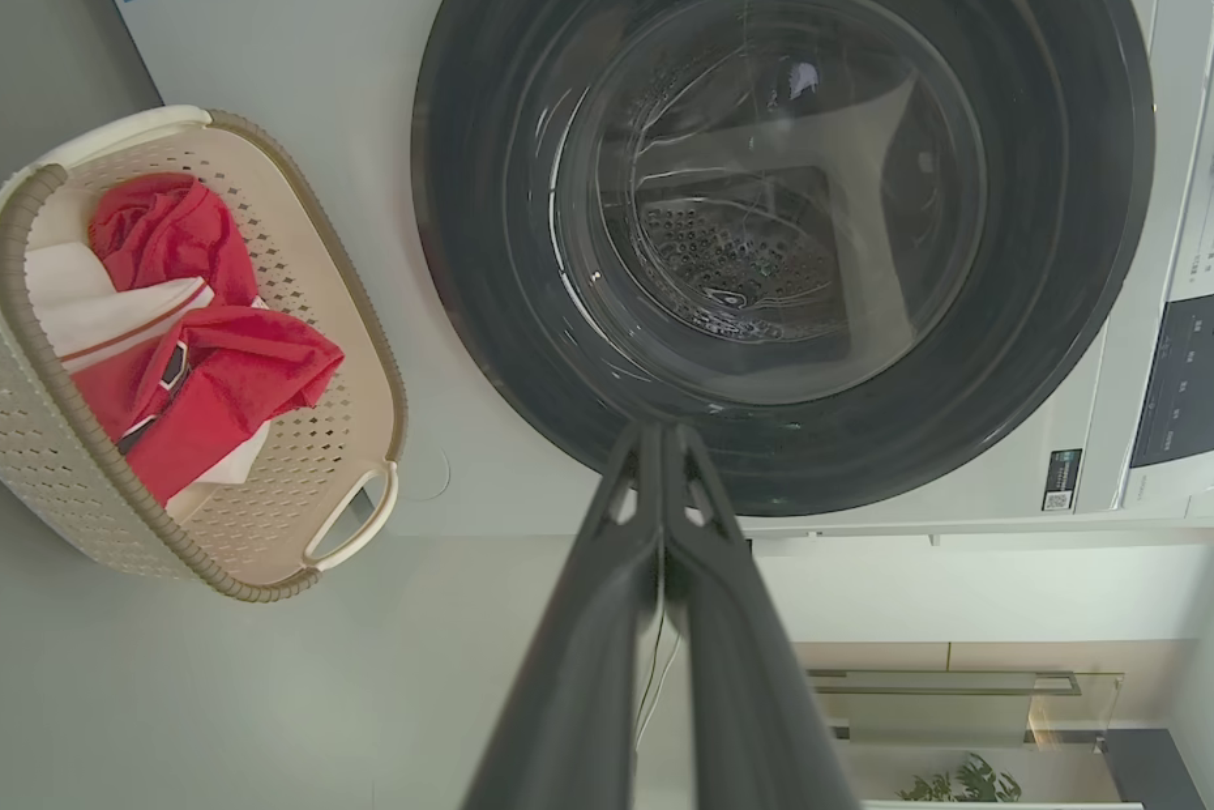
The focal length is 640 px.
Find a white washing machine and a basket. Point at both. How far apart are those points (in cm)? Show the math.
White washing machine: at (782, 160), depth ≈ 44.9 cm
Basket: at (236, 545), depth ≈ 44.0 cm
Difference across the image ≈ 47.1 cm
Depth difference = 44.9 − 44.0 = 0.9 cm
Total distance = √(difference across the image² + depth difference²) = √(47.1² + 0.9²) = 47.1 cm
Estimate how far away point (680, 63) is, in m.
0.420
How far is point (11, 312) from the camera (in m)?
0.239
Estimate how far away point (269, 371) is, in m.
0.399
